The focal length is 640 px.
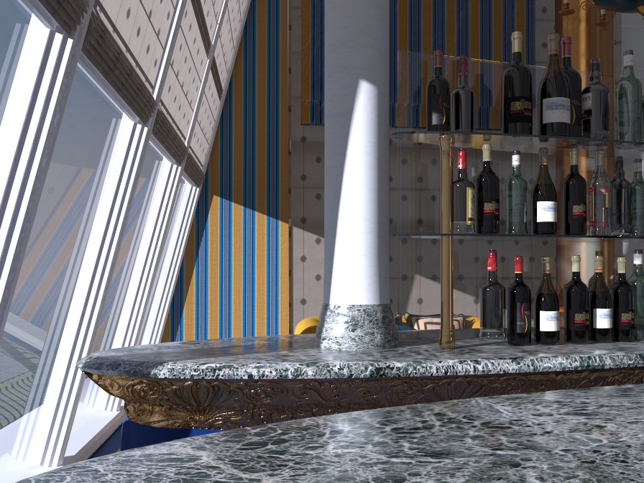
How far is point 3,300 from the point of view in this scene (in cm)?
243

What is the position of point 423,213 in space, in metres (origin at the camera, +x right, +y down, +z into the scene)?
(0.28, -0.08, 1.77)

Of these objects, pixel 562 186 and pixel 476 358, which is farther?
pixel 562 186

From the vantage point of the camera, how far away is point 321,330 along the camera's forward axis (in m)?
1.68

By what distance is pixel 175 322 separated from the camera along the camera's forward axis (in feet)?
22.6

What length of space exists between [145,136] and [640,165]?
2971 mm

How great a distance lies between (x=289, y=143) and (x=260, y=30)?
126 centimetres

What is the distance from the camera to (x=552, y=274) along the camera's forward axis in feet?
6.16

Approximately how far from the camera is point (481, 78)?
1838mm

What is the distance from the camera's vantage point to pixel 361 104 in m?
1.67

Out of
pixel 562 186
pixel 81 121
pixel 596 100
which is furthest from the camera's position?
pixel 81 121

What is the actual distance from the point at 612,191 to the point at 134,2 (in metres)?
2.54

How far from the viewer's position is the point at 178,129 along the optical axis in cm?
504

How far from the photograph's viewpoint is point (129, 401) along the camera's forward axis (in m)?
1.53

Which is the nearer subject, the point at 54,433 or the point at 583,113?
the point at 583,113

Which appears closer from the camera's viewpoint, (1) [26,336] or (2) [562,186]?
(2) [562,186]

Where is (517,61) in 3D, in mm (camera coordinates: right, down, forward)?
(533, -492, 1740)

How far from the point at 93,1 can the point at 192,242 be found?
14.9 ft

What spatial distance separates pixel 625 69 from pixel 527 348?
85 centimetres

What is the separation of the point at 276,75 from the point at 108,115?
61.9 ft

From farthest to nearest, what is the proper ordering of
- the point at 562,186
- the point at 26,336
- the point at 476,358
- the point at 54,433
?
the point at 26,336 → the point at 54,433 → the point at 562,186 → the point at 476,358

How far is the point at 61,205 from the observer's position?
23126 mm

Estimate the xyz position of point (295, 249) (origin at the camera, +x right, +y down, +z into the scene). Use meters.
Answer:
(-0.30, 0.08, 7.08)
